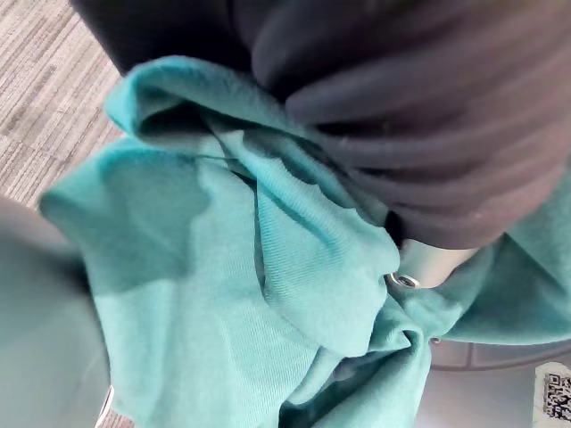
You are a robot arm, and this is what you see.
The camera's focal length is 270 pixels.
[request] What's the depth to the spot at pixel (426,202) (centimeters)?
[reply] 6.8 cm
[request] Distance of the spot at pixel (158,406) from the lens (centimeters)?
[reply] 7.8 cm
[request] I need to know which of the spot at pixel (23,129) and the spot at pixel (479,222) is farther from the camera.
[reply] the spot at pixel (23,129)
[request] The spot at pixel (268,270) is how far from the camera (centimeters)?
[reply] 7.6 cm
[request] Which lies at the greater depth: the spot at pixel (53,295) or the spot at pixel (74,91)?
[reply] the spot at pixel (74,91)
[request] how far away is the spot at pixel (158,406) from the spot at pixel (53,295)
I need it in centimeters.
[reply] 4.2 cm
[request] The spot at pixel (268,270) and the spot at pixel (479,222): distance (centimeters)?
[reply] 5.8 cm
